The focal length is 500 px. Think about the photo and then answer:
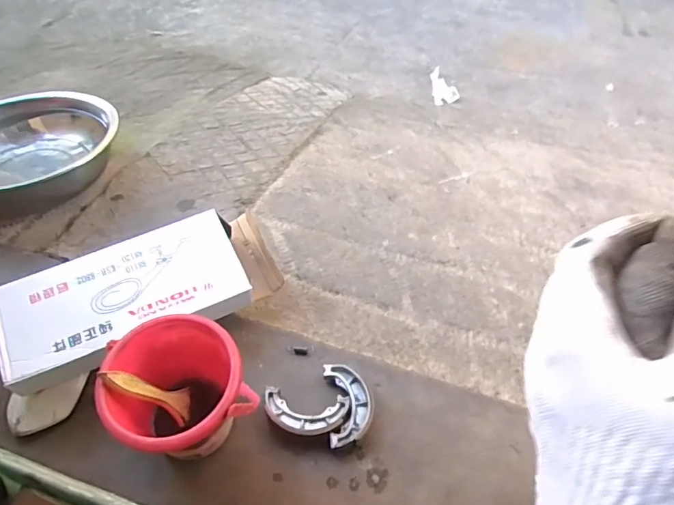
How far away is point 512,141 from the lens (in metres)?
1.25

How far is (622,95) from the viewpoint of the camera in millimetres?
1547

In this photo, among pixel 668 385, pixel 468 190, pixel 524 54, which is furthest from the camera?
pixel 524 54

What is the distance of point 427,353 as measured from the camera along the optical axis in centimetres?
70.8

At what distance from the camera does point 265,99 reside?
134.1 cm

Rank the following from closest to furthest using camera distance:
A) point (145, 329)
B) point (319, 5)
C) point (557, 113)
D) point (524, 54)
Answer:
point (145, 329), point (557, 113), point (524, 54), point (319, 5)

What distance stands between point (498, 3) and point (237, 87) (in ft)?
3.98

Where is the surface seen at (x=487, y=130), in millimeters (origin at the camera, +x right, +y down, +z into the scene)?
(378, -309, 1300)

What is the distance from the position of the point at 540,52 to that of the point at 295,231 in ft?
4.28

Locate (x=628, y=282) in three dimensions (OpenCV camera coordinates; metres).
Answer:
(0.134, 0.014, 0.242)

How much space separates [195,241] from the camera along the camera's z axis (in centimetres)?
69.0

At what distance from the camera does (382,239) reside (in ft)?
2.87

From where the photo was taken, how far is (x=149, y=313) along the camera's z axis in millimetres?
626

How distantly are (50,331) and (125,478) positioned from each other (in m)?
0.20

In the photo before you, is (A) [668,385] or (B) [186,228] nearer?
(A) [668,385]

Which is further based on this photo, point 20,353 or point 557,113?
point 557,113

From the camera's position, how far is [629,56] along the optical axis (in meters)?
1.72

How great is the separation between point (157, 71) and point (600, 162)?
1.25 meters

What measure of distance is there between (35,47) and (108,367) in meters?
1.72

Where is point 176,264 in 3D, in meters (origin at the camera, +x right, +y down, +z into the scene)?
(-0.223, 0.017, 0.674)

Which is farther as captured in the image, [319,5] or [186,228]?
[319,5]

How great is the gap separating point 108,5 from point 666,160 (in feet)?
6.82

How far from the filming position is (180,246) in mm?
688
